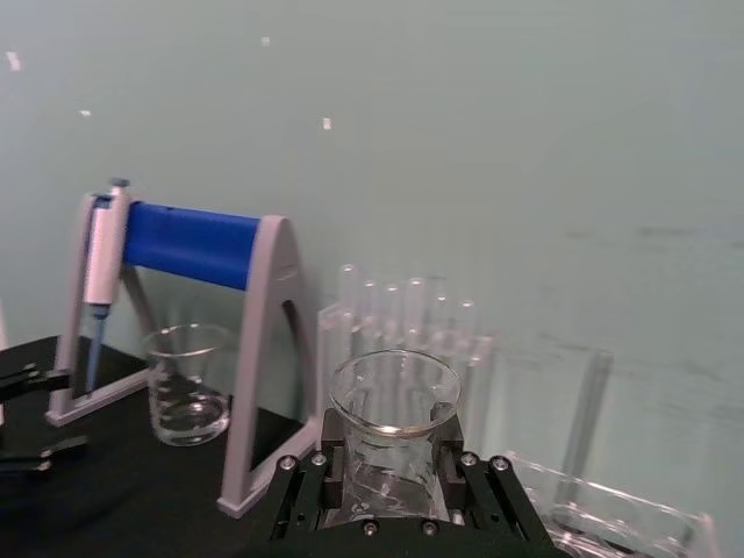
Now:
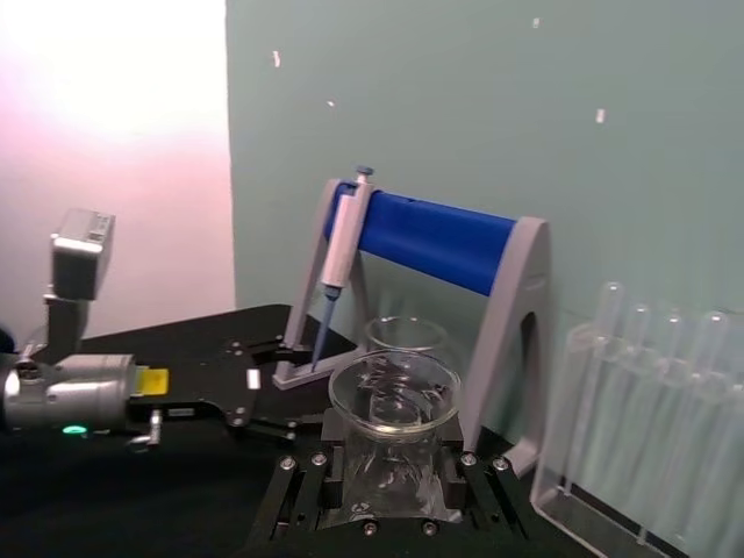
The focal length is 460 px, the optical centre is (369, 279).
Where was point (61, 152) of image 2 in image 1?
out of view
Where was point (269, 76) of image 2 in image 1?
[6, 80]
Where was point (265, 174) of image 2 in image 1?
[19, 193]
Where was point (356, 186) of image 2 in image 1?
[110, 199]
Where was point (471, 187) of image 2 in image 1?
[234, 192]
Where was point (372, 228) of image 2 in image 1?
[136, 240]
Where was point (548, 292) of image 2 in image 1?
[301, 280]
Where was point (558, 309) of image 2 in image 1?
[321, 295]
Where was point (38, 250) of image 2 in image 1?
out of view
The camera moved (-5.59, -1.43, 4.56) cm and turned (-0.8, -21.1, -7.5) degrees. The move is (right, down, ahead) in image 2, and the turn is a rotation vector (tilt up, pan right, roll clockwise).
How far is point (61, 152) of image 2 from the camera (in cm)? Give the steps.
Match in image 1: out of view, so can't triangulate
Estimated depth ≈ 85.3 cm
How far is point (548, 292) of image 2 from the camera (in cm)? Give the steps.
Match in image 1: (301, 280)
Lens distortion: small
Corrected for the turn = (301, 280) rotated by (0.8, 21.1, 7.5) degrees = (473, 276)
Parallax in x = 473 - 548 = -75 px
Pixels from centre = 473 - 369 = 104 px
Depth = (focal length × move right - pixels from centre × move ahead) / parallax = (460 × (-5.59) - 104 × 4.56) / (-75) = (-2571.4 - 474.24) / (-75) = -3045.64 / (-75) = 40.6 cm
